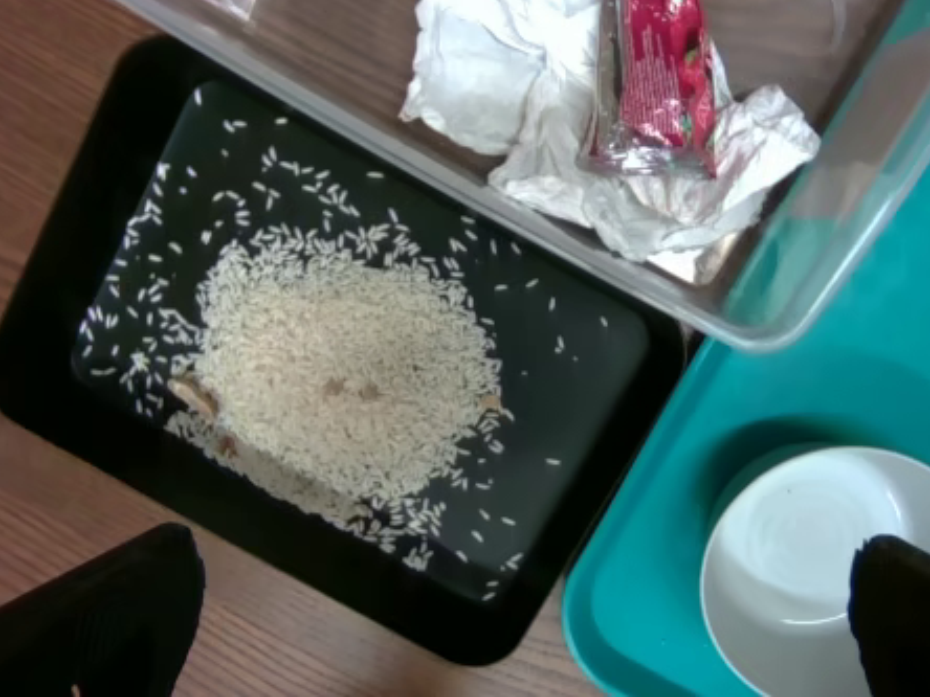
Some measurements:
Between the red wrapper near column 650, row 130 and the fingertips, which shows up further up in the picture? the red wrapper near column 650, row 130
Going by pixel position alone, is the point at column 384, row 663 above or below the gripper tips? below
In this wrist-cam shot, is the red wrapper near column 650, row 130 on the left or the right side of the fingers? right
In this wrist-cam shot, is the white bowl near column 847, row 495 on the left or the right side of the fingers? right
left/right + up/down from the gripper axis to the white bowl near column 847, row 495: right 15.1 cm; down 14.3 cm
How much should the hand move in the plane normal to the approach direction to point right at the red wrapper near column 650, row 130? right 4.5 cm; up 2.4 cm
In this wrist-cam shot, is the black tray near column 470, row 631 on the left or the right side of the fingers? left
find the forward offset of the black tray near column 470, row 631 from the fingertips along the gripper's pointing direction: ~15.8 cm
